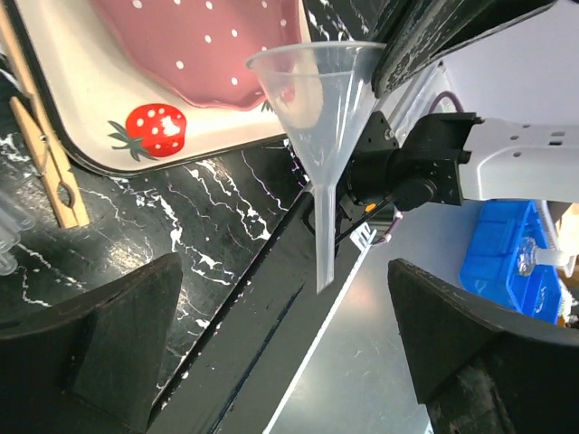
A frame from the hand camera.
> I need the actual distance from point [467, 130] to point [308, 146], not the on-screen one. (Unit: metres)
Around 0.253 m.
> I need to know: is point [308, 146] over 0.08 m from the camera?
Yes
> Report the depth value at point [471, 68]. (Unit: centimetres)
It's roughly 58.4 cm from the lens.
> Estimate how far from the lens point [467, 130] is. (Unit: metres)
Approximately 0.330 m.
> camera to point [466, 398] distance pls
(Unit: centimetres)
8.8 cm from the camera.
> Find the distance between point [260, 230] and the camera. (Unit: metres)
The depth is 0.360 m.
